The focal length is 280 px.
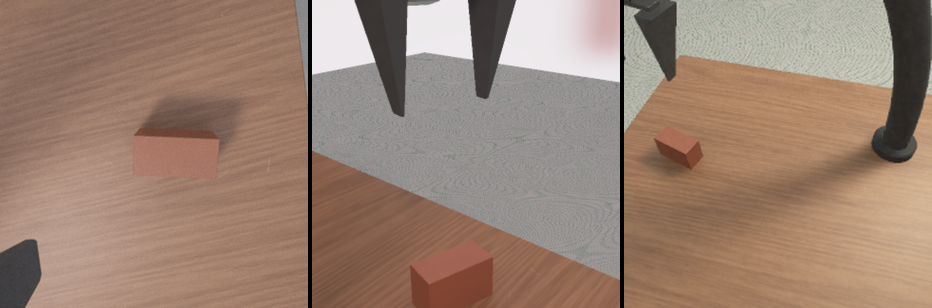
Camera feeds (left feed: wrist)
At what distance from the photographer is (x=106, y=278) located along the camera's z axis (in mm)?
351

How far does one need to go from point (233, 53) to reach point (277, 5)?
61 millimetres

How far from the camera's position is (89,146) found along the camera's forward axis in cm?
31.4

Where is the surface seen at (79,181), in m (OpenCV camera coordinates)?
(-0.085, 0.032, 0.324)

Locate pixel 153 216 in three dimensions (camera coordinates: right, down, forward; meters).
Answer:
(-0.001, 0.075, 0.328)

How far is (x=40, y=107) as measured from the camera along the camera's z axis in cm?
30.8

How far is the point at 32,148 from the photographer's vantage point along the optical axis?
0.32 m

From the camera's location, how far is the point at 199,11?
0.27 metres

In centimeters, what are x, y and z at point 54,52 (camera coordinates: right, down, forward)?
(-10.3, -10.6, 29.3)

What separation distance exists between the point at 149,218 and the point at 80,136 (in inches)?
4.83

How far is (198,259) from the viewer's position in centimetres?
33.7

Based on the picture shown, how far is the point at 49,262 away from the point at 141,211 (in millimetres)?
137

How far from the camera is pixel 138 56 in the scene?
0.29 m

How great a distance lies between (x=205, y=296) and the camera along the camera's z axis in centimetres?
34.8

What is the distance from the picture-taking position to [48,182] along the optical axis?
32.7cm
